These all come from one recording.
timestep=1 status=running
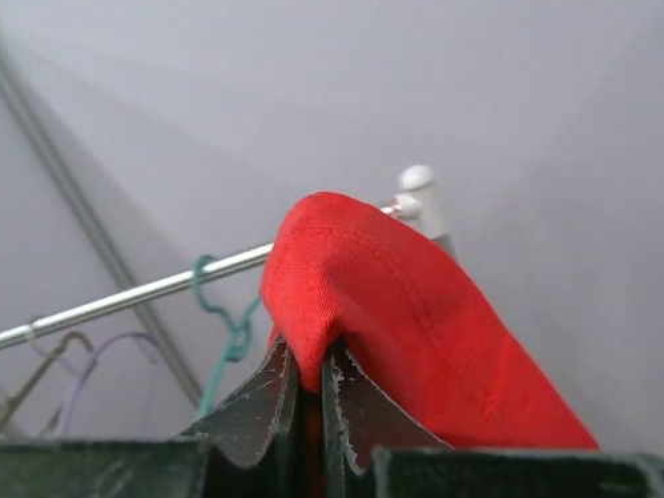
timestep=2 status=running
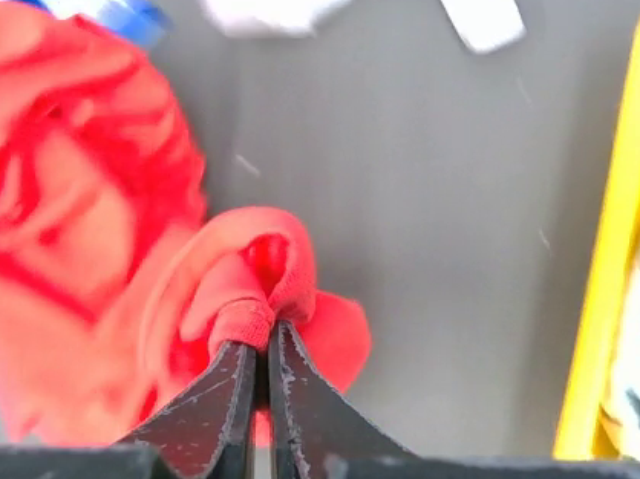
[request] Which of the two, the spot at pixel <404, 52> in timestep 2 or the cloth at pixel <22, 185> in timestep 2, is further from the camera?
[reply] spot at pixel <404, 52> in timestep 2
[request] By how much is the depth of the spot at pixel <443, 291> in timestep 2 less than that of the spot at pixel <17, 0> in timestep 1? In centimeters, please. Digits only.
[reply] 45
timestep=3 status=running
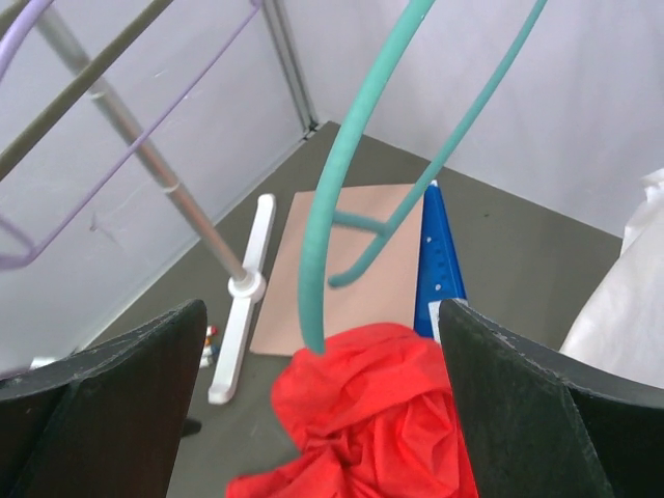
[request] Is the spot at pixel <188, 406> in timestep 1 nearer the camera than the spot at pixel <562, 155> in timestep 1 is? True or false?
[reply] false
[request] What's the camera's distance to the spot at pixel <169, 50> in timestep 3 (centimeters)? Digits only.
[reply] 63
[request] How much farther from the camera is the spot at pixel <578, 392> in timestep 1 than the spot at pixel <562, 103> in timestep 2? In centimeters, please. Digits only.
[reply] 37
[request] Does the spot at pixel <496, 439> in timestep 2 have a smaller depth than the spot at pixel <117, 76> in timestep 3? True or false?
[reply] true
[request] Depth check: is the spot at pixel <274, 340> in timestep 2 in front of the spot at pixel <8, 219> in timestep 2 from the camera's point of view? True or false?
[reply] true
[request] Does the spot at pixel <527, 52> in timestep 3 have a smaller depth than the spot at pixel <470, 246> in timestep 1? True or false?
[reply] true
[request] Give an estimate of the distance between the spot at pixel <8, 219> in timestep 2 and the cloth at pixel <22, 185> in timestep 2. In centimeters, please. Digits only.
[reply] 2
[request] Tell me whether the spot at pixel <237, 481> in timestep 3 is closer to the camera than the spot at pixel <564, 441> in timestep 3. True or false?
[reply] false
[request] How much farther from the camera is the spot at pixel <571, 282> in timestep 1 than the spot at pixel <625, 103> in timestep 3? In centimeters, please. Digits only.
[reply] 18
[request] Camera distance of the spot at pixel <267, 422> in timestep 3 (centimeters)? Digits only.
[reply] 55
